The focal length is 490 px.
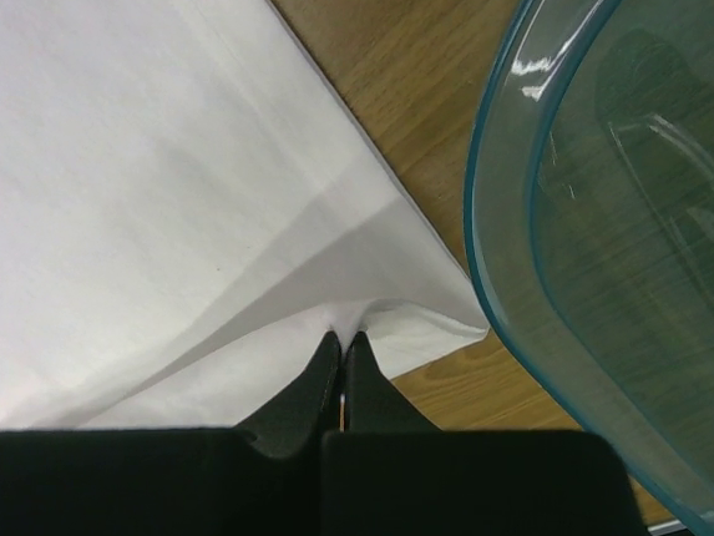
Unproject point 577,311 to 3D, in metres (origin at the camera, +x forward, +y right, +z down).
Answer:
(0.205, 0.094, 0.018)

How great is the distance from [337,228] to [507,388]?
11.8cm

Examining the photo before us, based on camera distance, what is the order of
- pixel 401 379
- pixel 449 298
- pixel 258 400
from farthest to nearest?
pixel 258 400 → pixel 401 379 → pixel 449 298

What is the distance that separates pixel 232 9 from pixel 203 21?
1.0 centimetres

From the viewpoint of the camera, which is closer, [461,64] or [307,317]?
[461,64]

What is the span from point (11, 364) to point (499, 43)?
0.277 m

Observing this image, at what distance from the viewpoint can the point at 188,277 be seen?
212 millimetres

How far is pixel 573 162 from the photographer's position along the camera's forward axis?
0.553 ft

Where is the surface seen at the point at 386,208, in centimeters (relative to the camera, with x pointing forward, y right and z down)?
(18.5, 1.1, -2.2)

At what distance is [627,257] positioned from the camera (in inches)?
7.39

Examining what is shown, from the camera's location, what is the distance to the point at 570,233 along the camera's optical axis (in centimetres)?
18.4

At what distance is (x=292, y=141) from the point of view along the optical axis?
173 millimetres

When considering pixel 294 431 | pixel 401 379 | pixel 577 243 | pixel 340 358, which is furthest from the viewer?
pixel 401 379

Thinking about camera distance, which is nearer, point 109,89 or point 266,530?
point 266,530

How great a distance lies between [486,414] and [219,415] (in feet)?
0.477

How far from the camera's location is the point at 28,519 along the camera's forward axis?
3.1 cm

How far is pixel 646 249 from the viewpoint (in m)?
0.185

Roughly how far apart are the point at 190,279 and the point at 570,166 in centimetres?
15.8

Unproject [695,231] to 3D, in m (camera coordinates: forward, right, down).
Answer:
(0.179, 0.127, -0.014)

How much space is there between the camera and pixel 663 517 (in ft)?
0.958

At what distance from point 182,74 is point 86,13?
0.032m

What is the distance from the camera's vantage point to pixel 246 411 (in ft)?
0.881

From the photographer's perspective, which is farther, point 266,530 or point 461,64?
point 461,64
